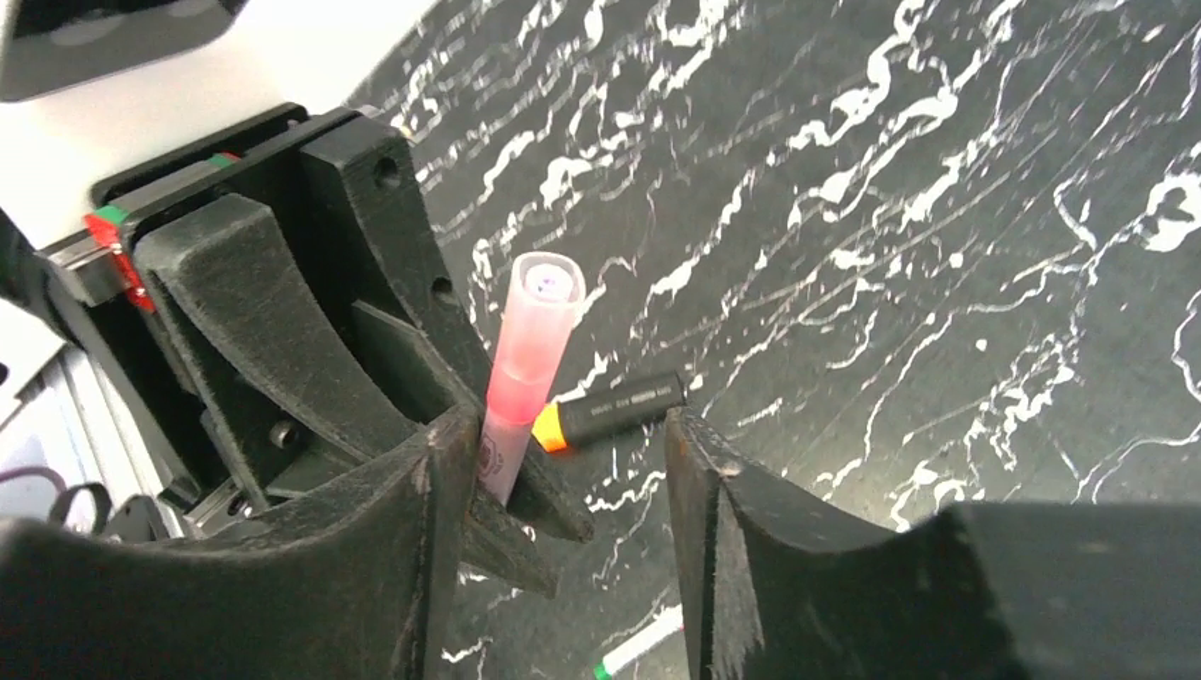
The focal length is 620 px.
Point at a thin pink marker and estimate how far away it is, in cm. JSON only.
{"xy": [544, 301], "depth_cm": 11.5}
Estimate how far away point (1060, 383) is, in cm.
29.1
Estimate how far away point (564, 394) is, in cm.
38.2
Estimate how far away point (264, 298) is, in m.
0.118
